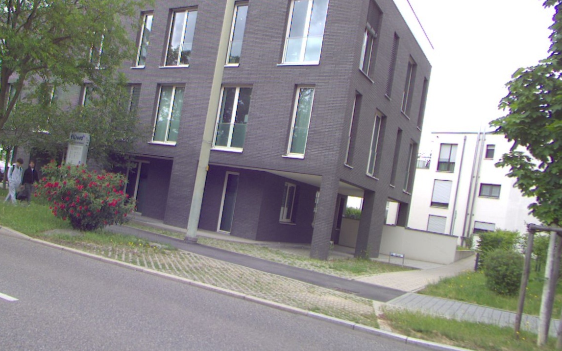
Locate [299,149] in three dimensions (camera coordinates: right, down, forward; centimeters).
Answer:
(64, -94, 1882)

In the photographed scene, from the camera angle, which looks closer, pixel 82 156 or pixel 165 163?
pixel 82 156

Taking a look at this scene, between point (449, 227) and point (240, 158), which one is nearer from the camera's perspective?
point (240, 158)

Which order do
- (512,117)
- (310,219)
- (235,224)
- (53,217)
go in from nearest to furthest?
(512,117) → (53,217) → (235,224) → (310,219)

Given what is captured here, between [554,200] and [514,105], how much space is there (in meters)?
1.56

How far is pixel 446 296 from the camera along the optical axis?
11.8 m

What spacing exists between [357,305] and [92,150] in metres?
14.4

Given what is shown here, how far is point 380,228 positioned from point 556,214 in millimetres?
15929

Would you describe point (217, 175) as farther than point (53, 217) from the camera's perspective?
Yes

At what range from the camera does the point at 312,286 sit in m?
10.5

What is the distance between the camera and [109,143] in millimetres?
18772

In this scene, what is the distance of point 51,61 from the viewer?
11546mm

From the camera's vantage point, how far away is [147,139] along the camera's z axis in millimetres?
22016

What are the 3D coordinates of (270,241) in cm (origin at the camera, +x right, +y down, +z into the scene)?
(-52, 281, 2154)

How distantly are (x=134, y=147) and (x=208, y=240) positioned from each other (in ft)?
23.7

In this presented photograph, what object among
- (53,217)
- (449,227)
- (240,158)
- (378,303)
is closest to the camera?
(378,303)

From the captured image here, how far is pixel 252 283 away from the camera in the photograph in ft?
29.8

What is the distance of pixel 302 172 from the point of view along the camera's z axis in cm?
1835

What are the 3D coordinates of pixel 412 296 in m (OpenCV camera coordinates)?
(2.93, 2.64, 11.38)

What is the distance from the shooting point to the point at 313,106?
18480mm

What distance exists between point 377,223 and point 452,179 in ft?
66.4

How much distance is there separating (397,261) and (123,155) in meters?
13.3

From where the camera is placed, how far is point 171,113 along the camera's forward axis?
71.7ft
